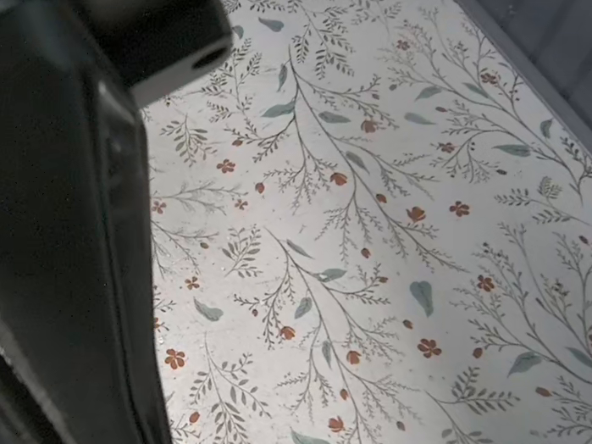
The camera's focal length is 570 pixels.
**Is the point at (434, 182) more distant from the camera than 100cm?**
no

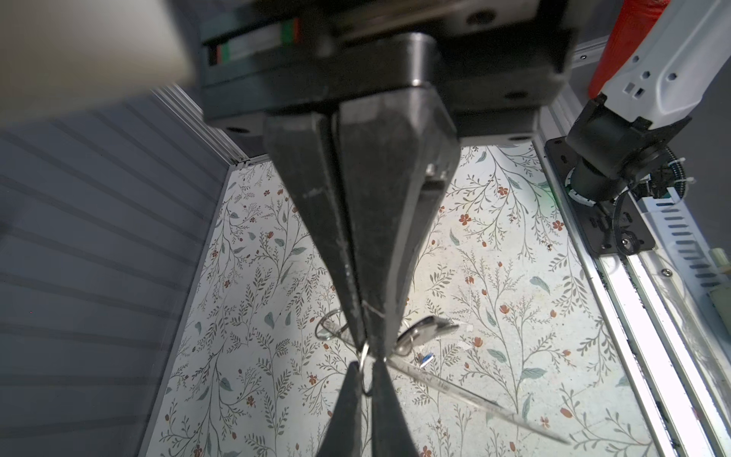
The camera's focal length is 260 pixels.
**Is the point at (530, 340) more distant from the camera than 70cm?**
no

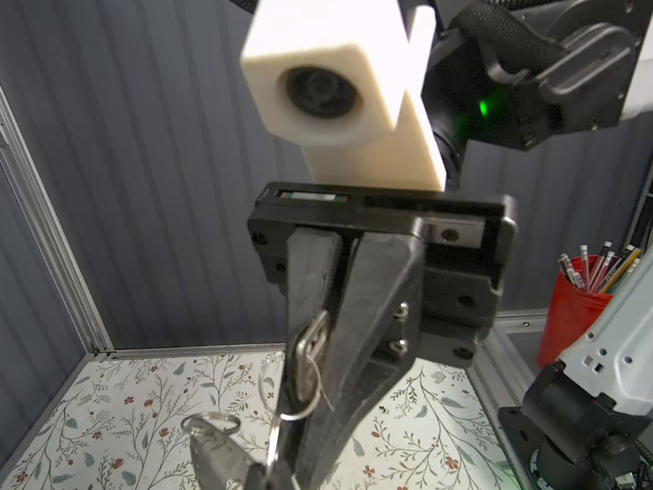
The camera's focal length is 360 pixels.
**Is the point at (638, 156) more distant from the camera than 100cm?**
no

